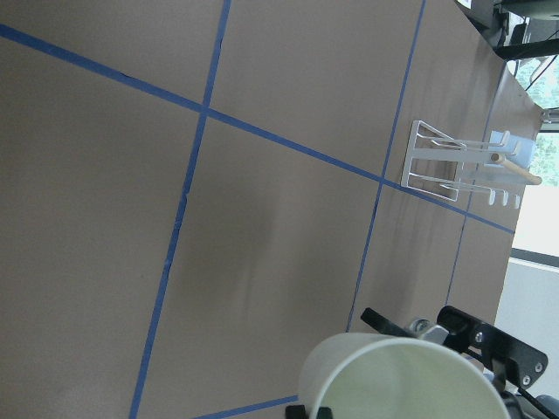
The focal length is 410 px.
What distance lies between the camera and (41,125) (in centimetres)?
37.0

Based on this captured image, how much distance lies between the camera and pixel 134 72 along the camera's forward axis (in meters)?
0.42

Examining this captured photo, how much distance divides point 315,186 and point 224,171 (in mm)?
174

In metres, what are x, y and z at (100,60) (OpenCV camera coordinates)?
(-0.174, -0.148, 0.395)

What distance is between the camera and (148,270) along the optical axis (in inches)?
18.24

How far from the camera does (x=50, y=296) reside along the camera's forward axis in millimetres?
397

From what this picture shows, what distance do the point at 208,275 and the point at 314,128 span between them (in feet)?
0.88

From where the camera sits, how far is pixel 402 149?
779mm

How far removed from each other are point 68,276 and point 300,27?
1.402 feet

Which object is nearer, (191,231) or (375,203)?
(191,231)

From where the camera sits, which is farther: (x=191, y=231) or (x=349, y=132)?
(x=349, y=132)

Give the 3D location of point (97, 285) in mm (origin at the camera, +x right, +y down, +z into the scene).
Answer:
(-191, 78, 426)

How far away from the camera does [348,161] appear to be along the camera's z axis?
67.7 centimetres

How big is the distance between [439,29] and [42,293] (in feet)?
2.67

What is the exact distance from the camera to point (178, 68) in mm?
450

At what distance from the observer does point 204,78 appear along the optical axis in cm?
47.4

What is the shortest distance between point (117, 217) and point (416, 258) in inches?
25.92

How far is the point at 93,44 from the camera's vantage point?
388 millimetres

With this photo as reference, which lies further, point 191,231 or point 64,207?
point 191,231

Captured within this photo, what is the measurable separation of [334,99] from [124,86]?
12.95 inches

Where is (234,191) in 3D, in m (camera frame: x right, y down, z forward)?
(-0.059, -0.026, 0.527)

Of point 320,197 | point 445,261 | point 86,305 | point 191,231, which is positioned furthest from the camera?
point 445,261

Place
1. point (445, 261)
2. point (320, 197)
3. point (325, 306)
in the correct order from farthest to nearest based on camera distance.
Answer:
point (445, 261) > point (325, 306) > point (320, 197)
